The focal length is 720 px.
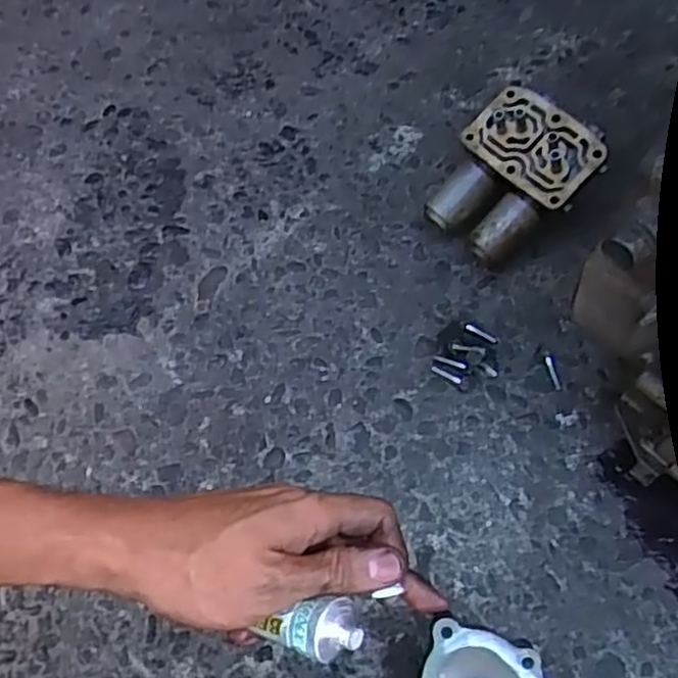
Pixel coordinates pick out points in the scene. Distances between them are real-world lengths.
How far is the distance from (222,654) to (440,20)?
628 mm

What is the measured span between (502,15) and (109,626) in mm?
668

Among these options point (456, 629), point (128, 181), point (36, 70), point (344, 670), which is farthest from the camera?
point (36, 70)

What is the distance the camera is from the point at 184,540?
0.326m

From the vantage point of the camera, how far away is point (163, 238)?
620mm

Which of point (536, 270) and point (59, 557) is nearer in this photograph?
point (59, 557)

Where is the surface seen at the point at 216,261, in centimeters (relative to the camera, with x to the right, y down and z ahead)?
(-10.2, -6.4, 60.3)

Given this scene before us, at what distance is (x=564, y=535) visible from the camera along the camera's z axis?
1.605 ft

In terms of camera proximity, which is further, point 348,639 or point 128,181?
point 128,181

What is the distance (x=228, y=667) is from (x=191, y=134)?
1.513ft

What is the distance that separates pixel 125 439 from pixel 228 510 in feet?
0.727

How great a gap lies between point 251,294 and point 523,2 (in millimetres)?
445

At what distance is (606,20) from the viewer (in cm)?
73.2

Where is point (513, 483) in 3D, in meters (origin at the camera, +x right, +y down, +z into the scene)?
(0.122, 0.101, 0.508)

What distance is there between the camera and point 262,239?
24.21 inches

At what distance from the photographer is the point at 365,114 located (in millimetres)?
684

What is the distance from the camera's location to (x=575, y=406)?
1.749 feet

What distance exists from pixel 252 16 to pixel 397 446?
0.492 metres

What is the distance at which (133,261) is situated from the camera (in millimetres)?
606

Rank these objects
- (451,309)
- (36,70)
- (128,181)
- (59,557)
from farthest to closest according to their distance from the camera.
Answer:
(36,70), (128,181), (451,309), (59,557)

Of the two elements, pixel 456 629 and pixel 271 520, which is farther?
pixel 456 629

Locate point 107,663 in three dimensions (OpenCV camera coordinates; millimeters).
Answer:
(-147, 205, 458)

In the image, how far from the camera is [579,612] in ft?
1.525
